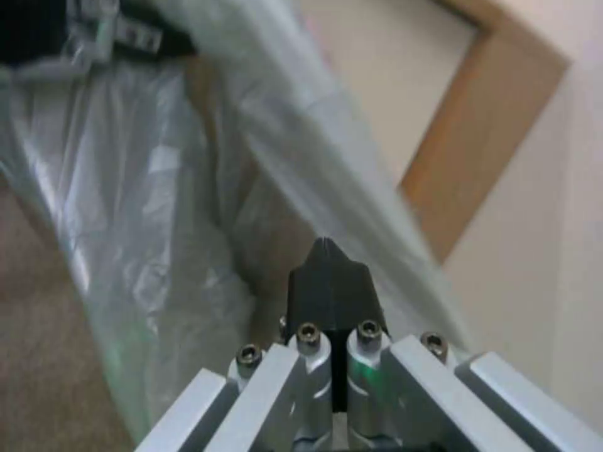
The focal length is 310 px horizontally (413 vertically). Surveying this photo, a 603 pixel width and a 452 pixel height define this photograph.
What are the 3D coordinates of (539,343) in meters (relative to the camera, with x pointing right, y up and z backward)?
(0.399, -0.147, -0.513)

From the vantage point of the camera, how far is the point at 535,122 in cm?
47.6

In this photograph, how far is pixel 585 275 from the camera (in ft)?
1.496

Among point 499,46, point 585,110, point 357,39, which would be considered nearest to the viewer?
point 499,46

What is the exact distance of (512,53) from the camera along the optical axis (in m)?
0.274

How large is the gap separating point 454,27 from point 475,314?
46.8 cm

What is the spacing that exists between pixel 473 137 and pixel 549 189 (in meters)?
0.252

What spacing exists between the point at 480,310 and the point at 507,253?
9.8 centimetres

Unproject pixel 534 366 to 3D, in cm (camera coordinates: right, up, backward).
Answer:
(39.9, -18.0, -52.2)

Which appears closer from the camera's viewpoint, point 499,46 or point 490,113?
point 499,46

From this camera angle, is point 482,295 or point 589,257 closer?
point 589,257

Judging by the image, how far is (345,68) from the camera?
328 millimetres

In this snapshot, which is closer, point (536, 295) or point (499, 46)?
point (499, 46)

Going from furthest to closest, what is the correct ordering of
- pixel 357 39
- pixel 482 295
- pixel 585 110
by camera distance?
pixel 482 295 > pixel 585 110 > pixel 357 39

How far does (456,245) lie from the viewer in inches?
23.37

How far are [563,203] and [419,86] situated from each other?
1.171ft

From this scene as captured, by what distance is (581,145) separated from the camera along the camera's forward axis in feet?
1.443

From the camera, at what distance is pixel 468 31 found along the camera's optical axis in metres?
0.237

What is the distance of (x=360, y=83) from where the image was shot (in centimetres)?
31.7

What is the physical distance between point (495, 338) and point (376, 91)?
0.461m

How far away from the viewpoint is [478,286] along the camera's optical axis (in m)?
0.574

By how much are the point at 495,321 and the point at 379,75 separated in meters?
0.451

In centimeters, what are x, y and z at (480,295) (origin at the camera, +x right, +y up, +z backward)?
(33.3, -9.6, -57.3)
